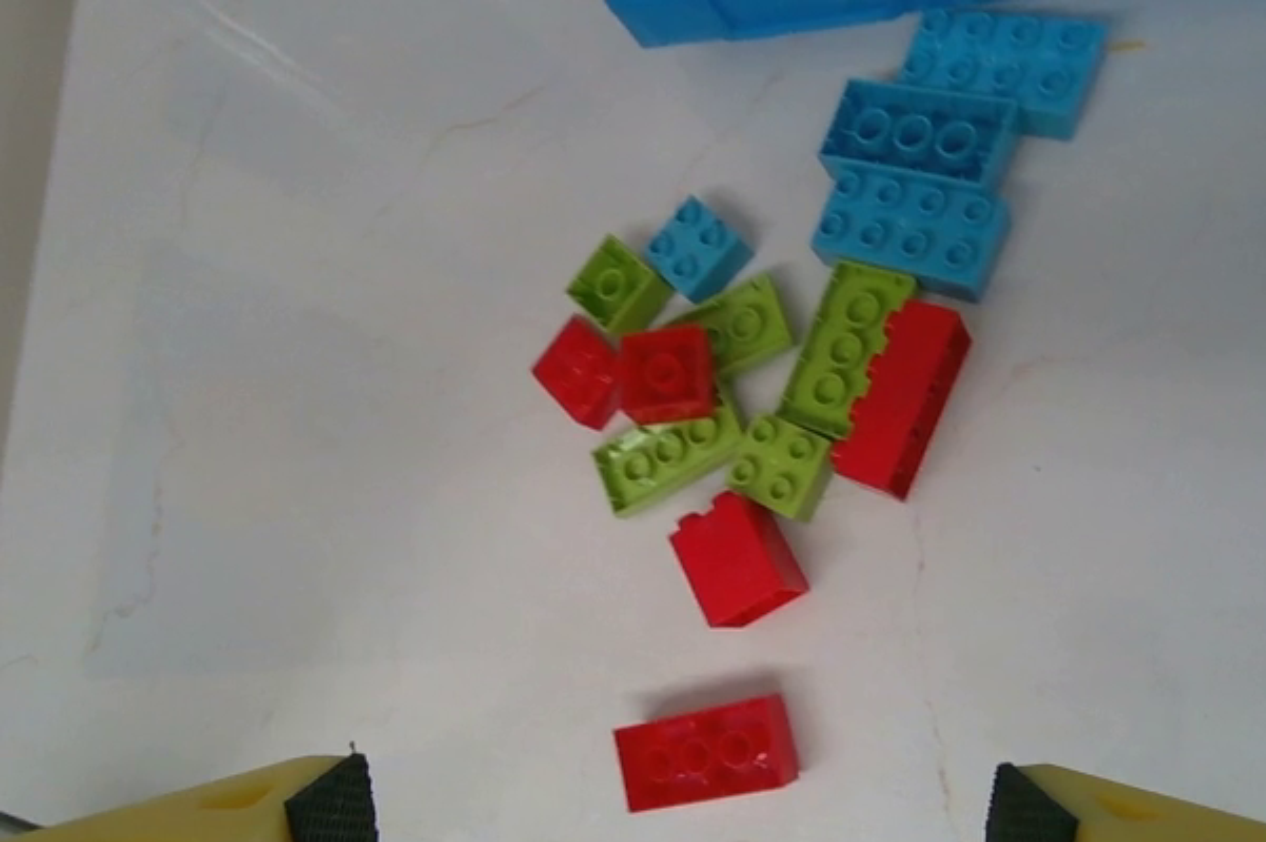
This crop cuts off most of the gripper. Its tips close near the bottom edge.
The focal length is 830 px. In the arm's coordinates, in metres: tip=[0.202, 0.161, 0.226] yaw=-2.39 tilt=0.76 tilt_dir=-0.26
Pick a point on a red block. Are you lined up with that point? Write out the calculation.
Red block: pixel (719, 752)
Going straight down, the gripper lands at: (961, 694)
Offset right in the picture: about -0.082 m
Offset up in the picture: about -0.022 m
Picture right, in the arm's axes = (cos(yaw), sin(yaw)) = (cos(-2.39), sin(-2.39)) = (-0.731, -0.683)
Picture up, in the arm's axes = (-sin(yaw), cos(yaw)) = (0.683, -0.731)
Move = offset right * picture right + offset up * picture up = -0.082 * (-0.731, -0.683) + (-0.022) * (0.683, -0.731) = (0.045, 0.072) m
Target = tip + move = (0.202, 0.161) + (0.045, 0.072) = (0.247, 0.233) m
Length of the move = sqrt(0.045^2 + 0.072^2) = 0.085 m
Lined up (within 0.02 m)? 0.085 >= 0.02, so no
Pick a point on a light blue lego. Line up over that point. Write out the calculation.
Light blue lego: pixel (892, 219)
Going straight down, the gripper lands at: (961, 694)
Offset right in the picture: about -0.013 m
Offset up in the picture: about 0.167 m
Picture right, in the arm's axes = (cos(yaw), sin(yaw)) = (cos(-2.39), sin(-2.39)) = (-0.731, -0.683)
Picture up, in the arm's axes = (-sin(yaw), cos(yaw)) = (0.683, -0.731)
Move = offset right * picture right + offset up * picture up = -0.013 * (-0.731, -0.683) + 0.167 * (0.683, -0.731) = (0.124, -0.113) m
Target = tip + move = (0.202, 0.161) + (0.124, -0.113) = (0.326, 0.048) m
Length of the move = sqrt(0.124^2 + (-0.113)^2) = 0.168 m
Lined up before the move (within 0.02 m)? 0.168 >= 0.02, so no
